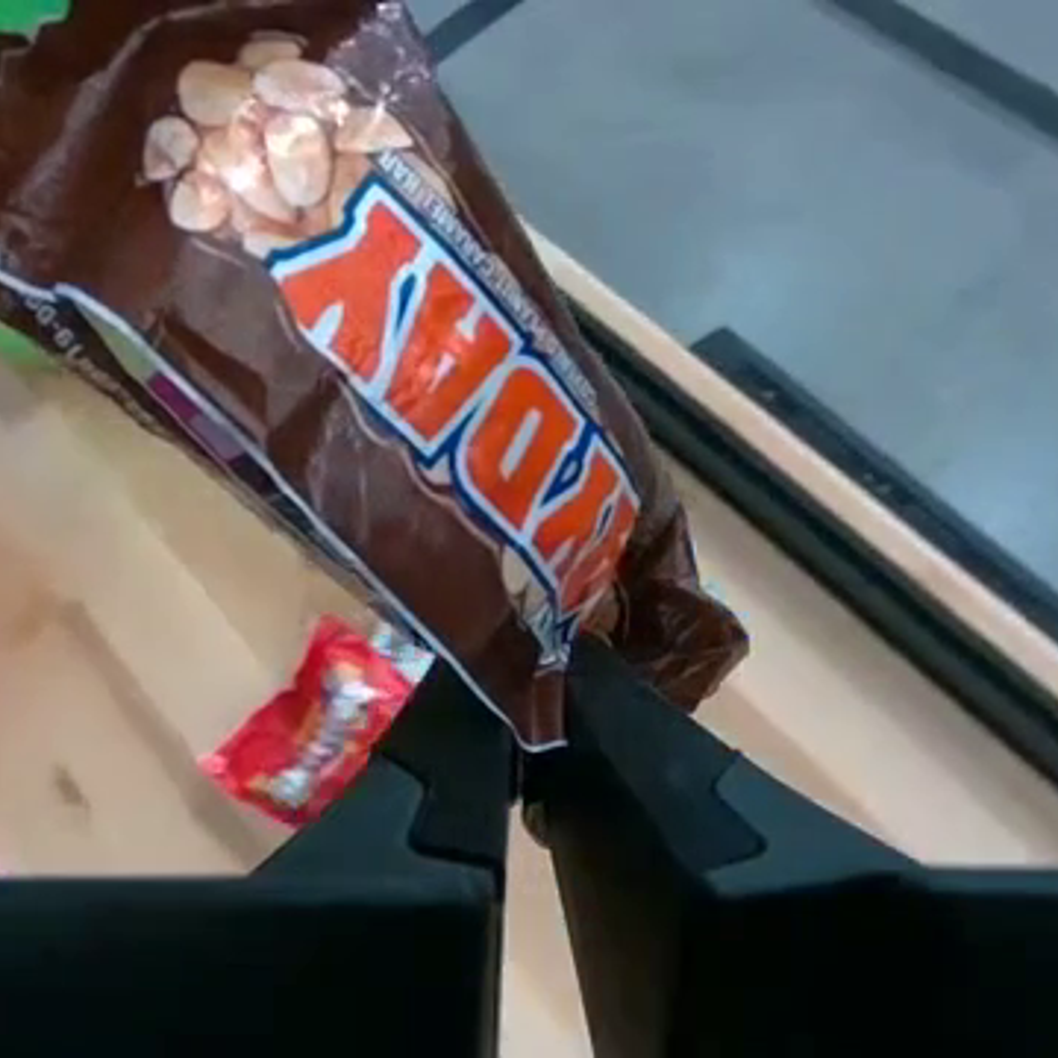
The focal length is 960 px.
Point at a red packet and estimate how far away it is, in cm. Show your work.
Pixel: (289, 762)
Edges: (250, 803), (378, 650)
Apparent size = √((378 − 250)² + (803 − 650)²) = 199 px
True size ≈ 7.6 cm
Distance = focal length × true size ÷ apparent size = 960 × 7.6 ÷ 199 = 36.7 cm
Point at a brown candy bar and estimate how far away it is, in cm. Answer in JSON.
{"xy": [210, 180], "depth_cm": 6.4}
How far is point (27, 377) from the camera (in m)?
0.472
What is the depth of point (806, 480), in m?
0.382
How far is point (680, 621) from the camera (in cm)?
10.7
